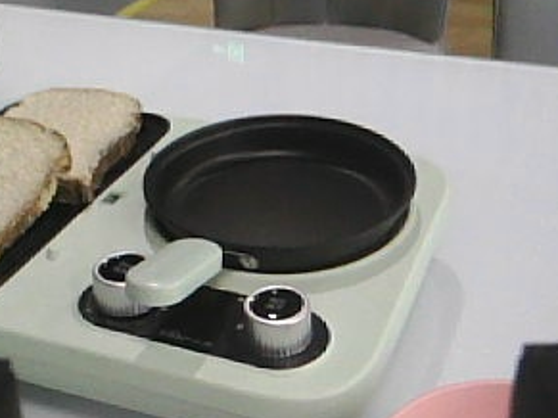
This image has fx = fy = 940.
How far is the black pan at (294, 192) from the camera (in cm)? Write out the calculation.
Real size ≈ 15.6 cm
Opposite edges: (144, 193), (413, 193)
Apparent size = 413 - 144 = 269 px
Depth = focal length × real size / apparent size = 940 × 15.6 / 269 = 54.5 cm
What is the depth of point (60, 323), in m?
0.477
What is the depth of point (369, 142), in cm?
60.3
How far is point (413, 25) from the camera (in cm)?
179.6
